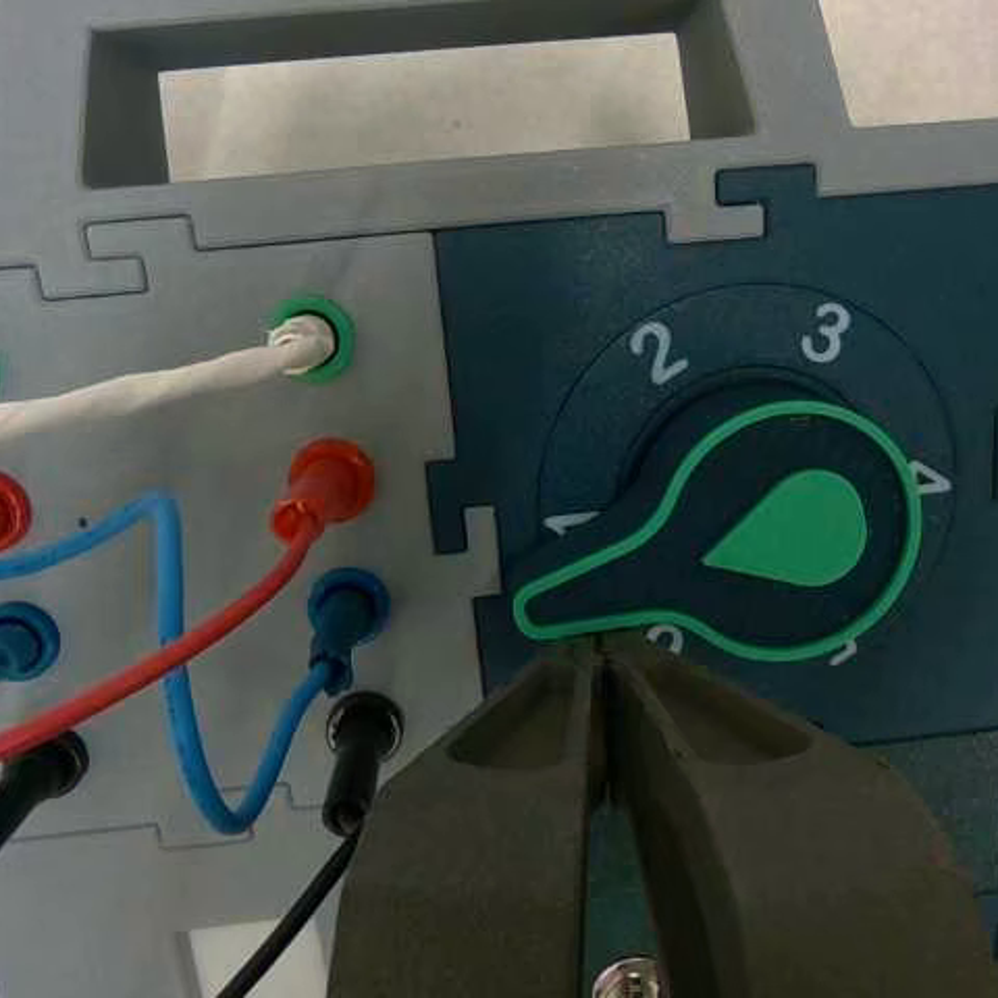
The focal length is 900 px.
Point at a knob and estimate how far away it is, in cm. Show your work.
Pixel: (741, 535)
Opposite edges: (709, 641), (733, 387)
Apparent size = √((733 - 709)² + (641 - 387)²) = 255 px
True size ≈ 4.3 cm
Distance from the camera = focal length × true size / apparent size = 900 × 4.3 / 255 = 15.2 cm
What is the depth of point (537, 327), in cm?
15.1
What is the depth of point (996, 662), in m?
0.170
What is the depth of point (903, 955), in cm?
6.9
